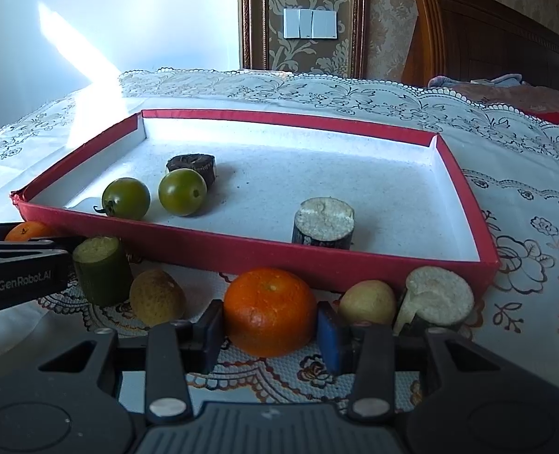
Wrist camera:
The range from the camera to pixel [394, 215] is 0.245 meters.
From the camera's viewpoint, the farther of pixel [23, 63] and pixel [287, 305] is pixel [23, 63].
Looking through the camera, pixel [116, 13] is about 0.704 meters away.
